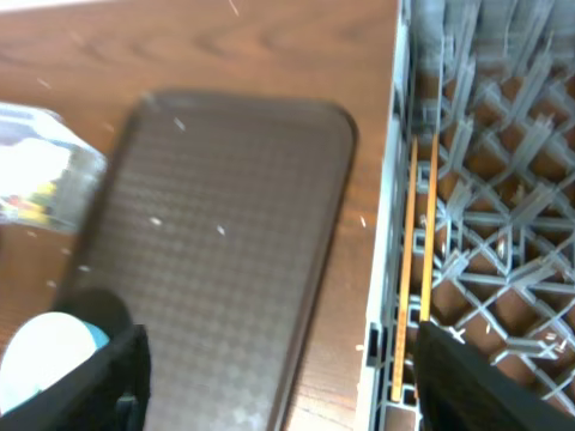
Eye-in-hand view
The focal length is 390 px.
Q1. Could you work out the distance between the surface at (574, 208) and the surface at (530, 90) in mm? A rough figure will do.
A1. about 109 millimeters

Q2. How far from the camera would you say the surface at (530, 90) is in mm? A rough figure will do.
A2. about 330 millimeters

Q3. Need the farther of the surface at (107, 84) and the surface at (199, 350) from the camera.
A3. the surface at (107, 84)

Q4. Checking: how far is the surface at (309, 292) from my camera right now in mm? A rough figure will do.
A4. about 383 millimeters

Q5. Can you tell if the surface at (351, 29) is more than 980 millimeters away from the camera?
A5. no

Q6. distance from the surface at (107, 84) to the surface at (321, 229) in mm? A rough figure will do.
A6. about 383 millimeters

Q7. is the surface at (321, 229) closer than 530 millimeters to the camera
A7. yes

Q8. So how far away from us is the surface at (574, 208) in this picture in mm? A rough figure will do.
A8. about 334 millimeters

